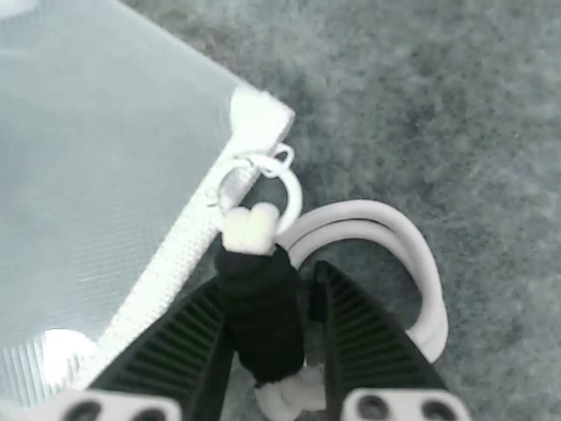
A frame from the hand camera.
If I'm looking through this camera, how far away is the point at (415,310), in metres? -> 0.151 metres
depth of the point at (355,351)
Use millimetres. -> 90 millimetres
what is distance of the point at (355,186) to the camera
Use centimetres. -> 15.4 centimetres
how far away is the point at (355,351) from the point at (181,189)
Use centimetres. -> 8.9 centimetres
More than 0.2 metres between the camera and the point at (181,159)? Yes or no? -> no
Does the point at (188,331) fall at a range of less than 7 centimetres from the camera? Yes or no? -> no
